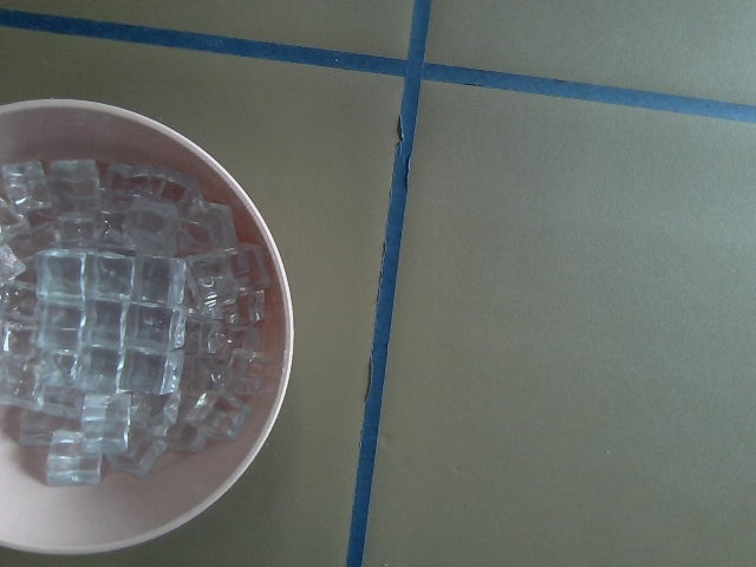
would the ice at <72, 466> be more than 4.7 centimeters across
(a) Yes (b) No
=> b
What is the direct line distance between the ice at <72, 466> and the pink bowl at <122, 513>?
(a) 1.9 centimeters (b) 4.0 centimeters
=> b
Please tell me the depth of the pink bowl at <122, 513> as seen from the camera.
(a) 41.3 centimeters (b) 26.9 centimeters
=> b
Find the distance between the ice at <72, 466> and the camera.
(a) 13.0 centimeters (b) 28.4 centimeters
=> b
